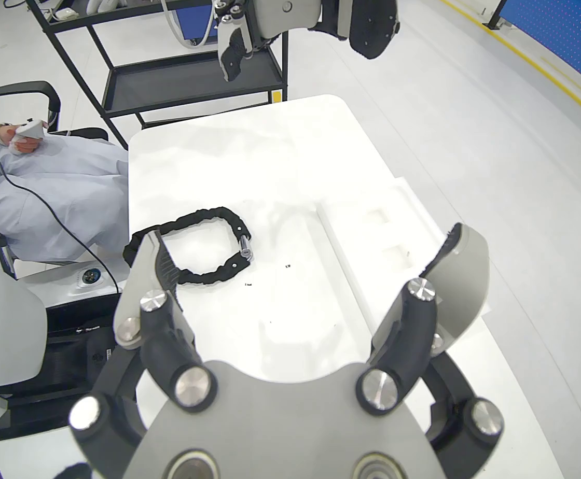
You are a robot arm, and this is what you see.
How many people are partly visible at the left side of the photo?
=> There is one person partly visible.
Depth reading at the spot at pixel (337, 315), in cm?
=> Its depth is about 45.4 cm.
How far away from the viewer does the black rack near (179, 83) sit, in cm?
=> Looks like 102.6 cm.
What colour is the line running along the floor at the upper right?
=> Yellow
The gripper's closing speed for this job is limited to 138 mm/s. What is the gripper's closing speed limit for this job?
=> 138 mm/s
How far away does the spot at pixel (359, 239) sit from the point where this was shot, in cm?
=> Maybe 46.8 cm.
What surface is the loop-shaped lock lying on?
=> A white tabletop
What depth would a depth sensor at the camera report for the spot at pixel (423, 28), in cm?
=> That's 217.4 cm.
